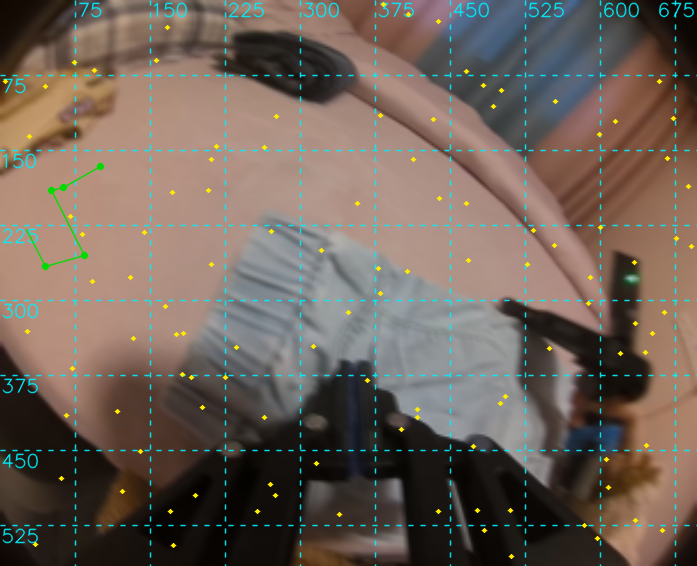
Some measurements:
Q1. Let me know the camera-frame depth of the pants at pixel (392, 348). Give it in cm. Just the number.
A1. 15.9

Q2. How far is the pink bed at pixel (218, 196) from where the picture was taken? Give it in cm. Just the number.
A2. 16.8

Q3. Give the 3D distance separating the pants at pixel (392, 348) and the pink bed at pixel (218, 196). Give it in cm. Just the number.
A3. 16.0

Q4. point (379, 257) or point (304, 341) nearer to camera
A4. point (304, 341)

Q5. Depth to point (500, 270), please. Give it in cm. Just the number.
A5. 34.2

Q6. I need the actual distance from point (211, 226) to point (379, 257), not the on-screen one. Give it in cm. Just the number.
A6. 11.6

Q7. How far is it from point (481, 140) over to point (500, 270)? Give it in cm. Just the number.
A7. 43.7

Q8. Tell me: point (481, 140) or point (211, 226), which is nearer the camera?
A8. point (211, 226)

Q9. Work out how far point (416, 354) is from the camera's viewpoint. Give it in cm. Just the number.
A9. 16.7

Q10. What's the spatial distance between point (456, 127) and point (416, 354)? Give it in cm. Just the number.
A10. 61.5

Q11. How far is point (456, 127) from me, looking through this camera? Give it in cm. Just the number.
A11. 52.0

